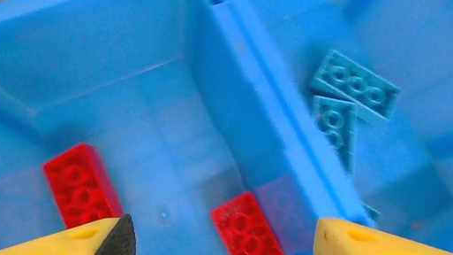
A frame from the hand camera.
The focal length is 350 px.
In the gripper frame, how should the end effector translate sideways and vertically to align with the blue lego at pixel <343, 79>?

Right: 98 mm and down: 28 mm

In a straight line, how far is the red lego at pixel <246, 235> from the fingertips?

About 150 mm

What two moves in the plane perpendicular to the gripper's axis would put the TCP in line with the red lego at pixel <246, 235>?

Right: 17 mm and down: 106 mm

